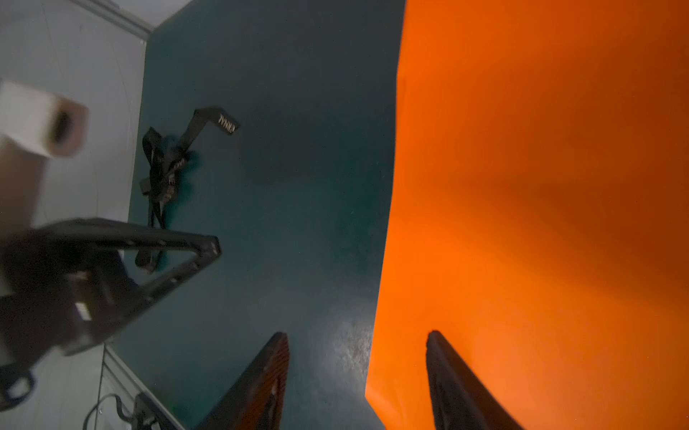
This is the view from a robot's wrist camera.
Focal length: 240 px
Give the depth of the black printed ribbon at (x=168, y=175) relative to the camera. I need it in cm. About 44.9 cm from the camera.
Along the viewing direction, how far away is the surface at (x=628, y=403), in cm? 12.5 cm from the camera.
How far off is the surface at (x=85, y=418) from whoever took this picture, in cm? Depth: 57.8 cm.
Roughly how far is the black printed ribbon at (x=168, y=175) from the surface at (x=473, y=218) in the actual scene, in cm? Best guess: 51.8 cm.
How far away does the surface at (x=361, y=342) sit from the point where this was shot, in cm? I'd say 23.5 cm.
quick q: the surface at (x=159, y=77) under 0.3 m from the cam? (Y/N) N
